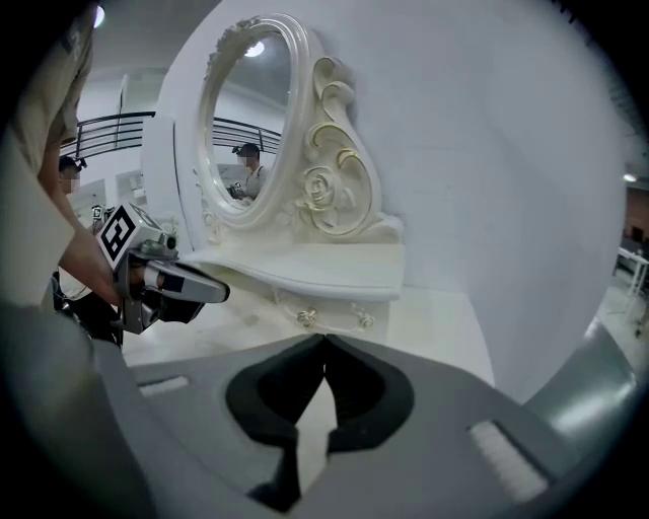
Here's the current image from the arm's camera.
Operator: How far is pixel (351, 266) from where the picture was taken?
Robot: 17.8 cm
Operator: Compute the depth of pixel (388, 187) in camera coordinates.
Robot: 22.6 cm
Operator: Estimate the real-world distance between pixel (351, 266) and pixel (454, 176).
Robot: 20.0 cm
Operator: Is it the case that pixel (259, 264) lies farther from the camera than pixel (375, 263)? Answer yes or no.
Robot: Yes
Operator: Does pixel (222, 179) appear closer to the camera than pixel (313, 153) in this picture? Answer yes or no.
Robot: No
